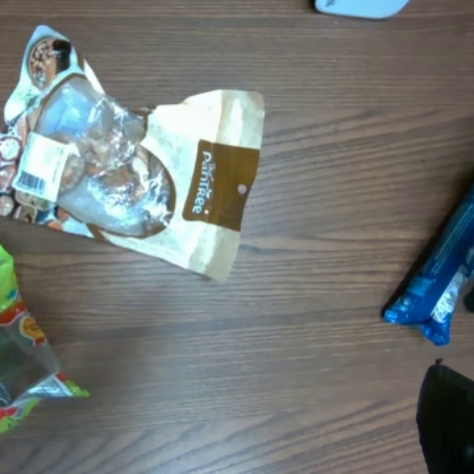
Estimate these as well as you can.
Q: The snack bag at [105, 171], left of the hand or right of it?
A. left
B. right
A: A. left
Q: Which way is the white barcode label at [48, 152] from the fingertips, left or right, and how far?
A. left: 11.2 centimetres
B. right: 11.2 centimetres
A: A. left: 11.2 centimetres
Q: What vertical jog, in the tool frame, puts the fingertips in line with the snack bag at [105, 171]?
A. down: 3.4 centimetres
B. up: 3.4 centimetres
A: A. down: 3.4 centimetres
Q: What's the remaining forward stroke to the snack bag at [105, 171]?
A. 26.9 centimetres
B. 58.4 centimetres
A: A. 26.9 centimetres
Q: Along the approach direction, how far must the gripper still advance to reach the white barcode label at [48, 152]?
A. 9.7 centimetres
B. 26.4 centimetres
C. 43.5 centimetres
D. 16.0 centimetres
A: B. 26.4 centimetres
